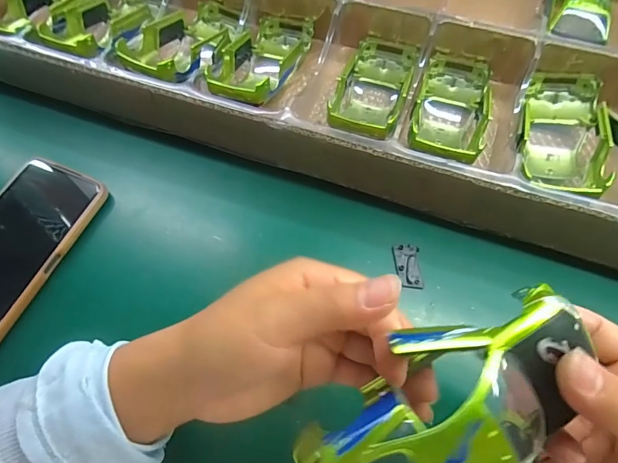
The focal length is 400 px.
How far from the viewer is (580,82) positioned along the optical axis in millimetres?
343

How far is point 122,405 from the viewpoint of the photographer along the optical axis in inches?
6.72

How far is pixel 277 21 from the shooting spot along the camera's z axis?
1.274 ft

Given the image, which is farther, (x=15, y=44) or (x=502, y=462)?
(x=15, y=44)

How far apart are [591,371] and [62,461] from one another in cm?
22.2

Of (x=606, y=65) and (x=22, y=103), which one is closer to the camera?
(x=606, y=65)

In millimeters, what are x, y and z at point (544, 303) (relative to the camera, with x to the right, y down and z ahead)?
(92, 29, 164)

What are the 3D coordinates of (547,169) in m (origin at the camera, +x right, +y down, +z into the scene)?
(0.182, -0.047, 0.321)

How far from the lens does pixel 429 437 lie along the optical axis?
0.14 metres

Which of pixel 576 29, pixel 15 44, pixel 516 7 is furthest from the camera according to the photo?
pixel 516 7

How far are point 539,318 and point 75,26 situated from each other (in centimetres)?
42.4

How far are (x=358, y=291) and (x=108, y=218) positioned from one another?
0.24 m

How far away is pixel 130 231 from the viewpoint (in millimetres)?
305

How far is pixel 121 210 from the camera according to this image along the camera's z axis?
311 millimetres

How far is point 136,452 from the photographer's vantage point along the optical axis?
181 millimetres

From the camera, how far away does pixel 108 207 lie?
0.31 m

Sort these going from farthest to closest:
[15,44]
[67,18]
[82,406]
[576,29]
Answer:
[576,29]
[67,18]
[15,44]
[82,406]

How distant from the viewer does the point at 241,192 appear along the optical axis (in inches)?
12.56

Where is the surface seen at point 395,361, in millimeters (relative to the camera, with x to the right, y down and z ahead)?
(34, 52, 158)

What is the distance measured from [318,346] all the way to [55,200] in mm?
378

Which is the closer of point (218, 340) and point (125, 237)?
point (218, 340)

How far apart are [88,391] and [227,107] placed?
21.2cm

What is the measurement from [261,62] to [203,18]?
0.253ft
